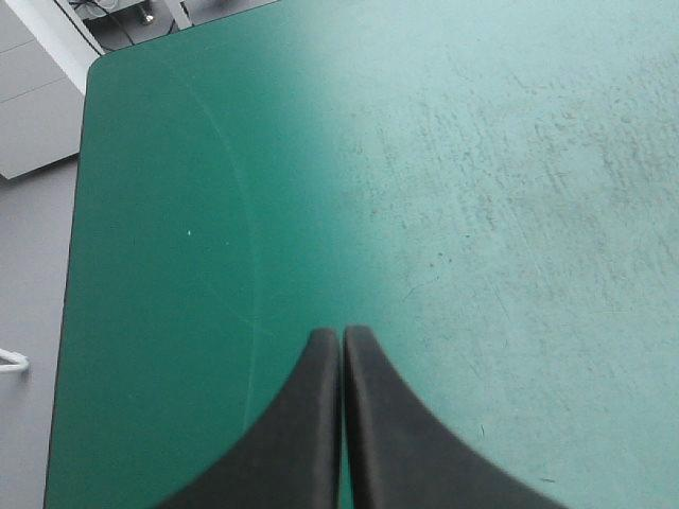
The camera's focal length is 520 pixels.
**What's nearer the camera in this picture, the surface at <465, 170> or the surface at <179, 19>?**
Looks like the surface at <465, 170>.

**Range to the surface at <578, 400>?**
Maybe 38.8 cm.

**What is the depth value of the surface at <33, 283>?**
The camera is 156.8 cm from the surface at <33, 283>.

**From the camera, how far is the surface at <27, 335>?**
148.0 cm, roughly.

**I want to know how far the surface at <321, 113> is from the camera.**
58.6 cm, roughly.

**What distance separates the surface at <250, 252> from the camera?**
51.3 cm, roughly.

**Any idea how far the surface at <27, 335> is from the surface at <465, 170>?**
Looks like 142.9 cm.

